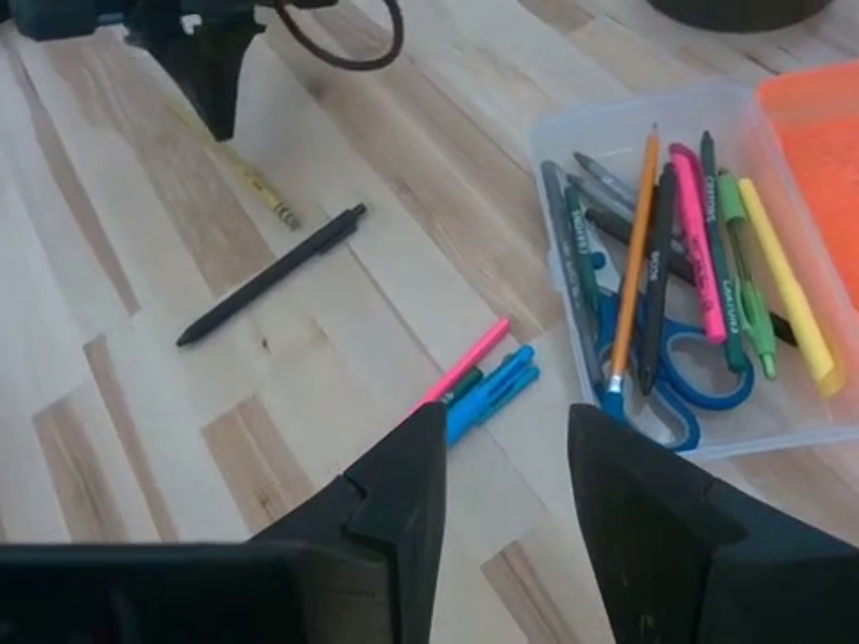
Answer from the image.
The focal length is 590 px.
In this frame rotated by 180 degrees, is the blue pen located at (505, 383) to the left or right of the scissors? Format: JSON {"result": "right"}
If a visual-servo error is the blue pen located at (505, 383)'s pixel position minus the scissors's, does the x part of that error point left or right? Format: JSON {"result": "left"}
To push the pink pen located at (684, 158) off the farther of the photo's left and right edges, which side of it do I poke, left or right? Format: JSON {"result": "right"}
